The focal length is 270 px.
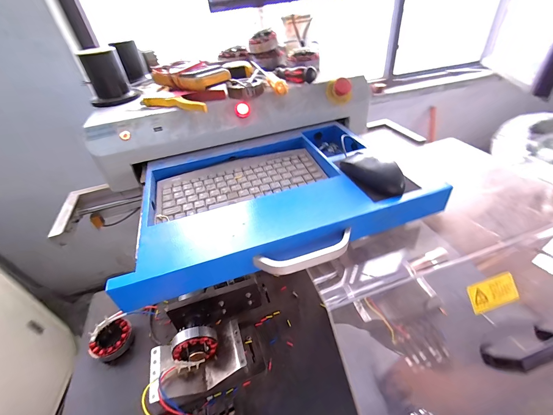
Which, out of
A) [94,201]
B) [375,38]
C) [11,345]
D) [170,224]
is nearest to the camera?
[170,224]

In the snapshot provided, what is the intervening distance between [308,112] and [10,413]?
4.917ft

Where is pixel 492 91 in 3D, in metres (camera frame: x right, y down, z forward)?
(1.128, -0.606, 1.390)

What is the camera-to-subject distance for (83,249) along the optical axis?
1776mm

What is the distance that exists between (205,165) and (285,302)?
14.99 inches

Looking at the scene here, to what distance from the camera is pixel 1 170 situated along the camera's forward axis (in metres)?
1.408

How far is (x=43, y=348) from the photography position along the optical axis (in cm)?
112.7

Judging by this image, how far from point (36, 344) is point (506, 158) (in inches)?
90.34

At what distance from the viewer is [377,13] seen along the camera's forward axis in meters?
1.250

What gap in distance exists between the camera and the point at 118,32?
3.645 ft

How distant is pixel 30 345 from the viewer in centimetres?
108.3

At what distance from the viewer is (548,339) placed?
0.347m

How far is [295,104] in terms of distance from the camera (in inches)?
22.81

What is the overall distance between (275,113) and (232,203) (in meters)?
0.245

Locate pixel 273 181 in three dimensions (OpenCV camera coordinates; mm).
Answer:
(-5, -46, 474)

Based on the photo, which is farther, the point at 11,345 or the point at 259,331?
the point at 11,345

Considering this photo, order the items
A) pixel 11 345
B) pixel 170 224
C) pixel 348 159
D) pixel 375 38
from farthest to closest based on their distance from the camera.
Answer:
pixel 375 38, pixel 11 345, pixel 348 159, pixel 170 224

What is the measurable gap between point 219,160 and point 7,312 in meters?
1.141

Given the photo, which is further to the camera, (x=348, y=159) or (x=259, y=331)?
(x=259, y=331)

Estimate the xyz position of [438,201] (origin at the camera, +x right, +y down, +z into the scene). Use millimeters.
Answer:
(250, -9, 411)

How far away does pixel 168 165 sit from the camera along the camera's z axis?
0.520 metres

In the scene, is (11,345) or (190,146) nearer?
(190,146)
